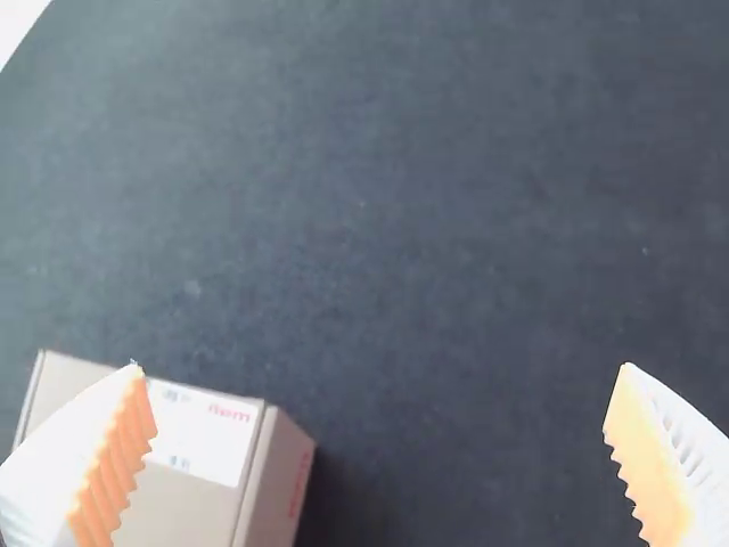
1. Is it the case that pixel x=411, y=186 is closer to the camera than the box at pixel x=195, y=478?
no
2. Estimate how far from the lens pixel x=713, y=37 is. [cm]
The camera is 51.7 cm from pixel x=713, y=37.
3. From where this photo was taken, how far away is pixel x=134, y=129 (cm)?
56.7 cm from the camera.
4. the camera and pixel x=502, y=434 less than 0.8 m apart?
yes
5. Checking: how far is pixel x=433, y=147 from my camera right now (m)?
The depth is 0.494 m.
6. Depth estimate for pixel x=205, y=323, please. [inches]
Pixel x=205, y=323 sits about 17.8 in away.
